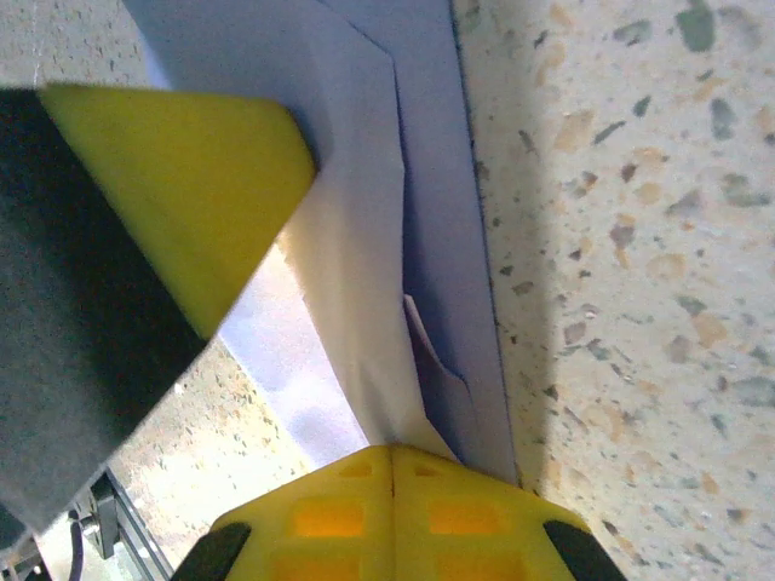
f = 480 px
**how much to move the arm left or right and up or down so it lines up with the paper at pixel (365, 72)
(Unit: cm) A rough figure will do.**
1 cm left, 7 cm up

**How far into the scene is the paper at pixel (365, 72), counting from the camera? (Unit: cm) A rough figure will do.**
7 cm

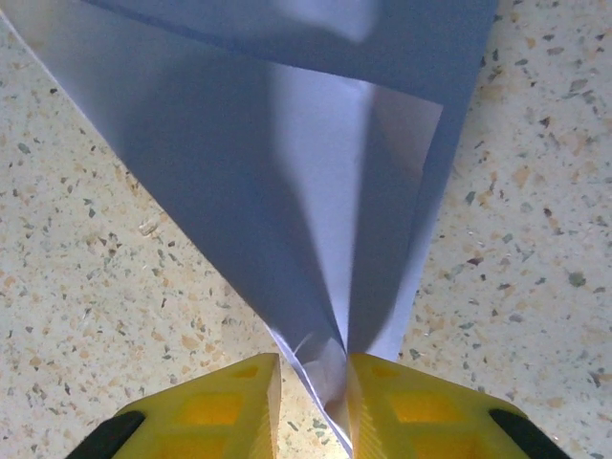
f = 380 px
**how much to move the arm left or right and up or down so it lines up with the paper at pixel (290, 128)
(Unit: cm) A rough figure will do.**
1 cm left, 5 cm up

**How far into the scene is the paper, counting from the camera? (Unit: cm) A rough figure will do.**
9 cm

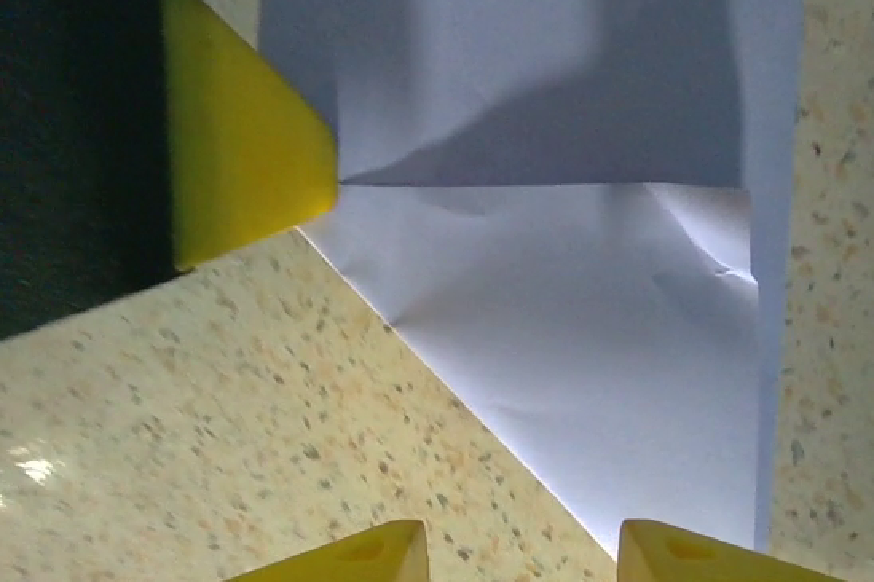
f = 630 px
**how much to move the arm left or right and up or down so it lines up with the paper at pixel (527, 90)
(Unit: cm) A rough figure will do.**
0 cm right, 6 cm up

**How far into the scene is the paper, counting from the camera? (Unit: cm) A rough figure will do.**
13 cm

